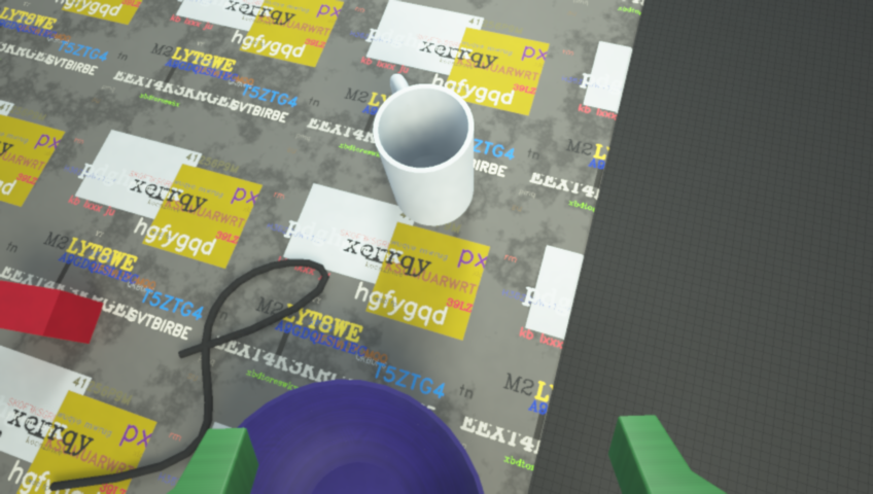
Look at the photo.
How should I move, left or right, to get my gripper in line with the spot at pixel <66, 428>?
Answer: Left.
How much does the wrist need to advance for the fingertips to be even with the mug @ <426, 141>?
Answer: Approx. 31.8 centimeters.
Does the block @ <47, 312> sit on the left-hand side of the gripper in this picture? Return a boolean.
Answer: True
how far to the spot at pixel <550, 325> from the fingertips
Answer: approx 28.3 centimeters
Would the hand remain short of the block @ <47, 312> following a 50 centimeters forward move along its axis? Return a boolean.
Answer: False
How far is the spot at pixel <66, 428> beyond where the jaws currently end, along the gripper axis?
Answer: Looks like 18.2 centimeters.
